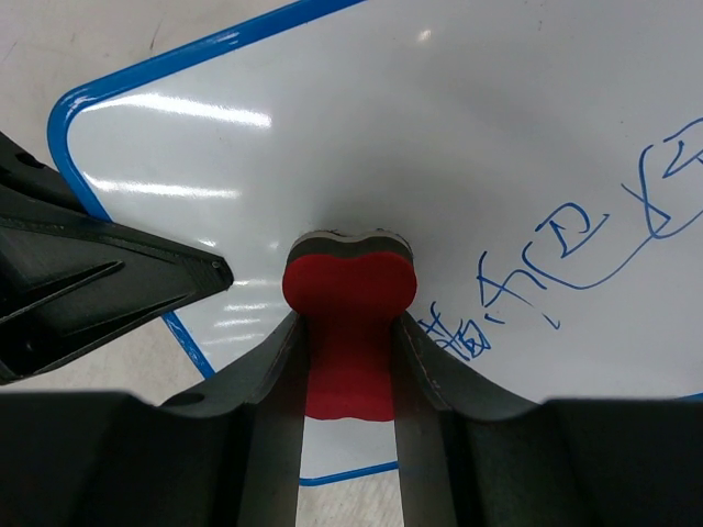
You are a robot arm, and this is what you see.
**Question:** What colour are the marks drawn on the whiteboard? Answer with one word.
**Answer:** Blue

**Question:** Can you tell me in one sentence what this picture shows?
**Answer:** A dark gripper holds a red eraser over a whiteboard with a blue border and blue scribbled writing, with another black pointed part at the left.

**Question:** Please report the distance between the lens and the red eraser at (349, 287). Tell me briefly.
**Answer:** Estimated at 13.3cm.

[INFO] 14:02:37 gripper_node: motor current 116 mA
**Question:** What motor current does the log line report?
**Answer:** 116 mA

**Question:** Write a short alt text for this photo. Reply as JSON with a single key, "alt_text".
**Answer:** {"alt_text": "A robot gripper holding a red eraser over a blue-edged whiteboard with blue handwriting"}

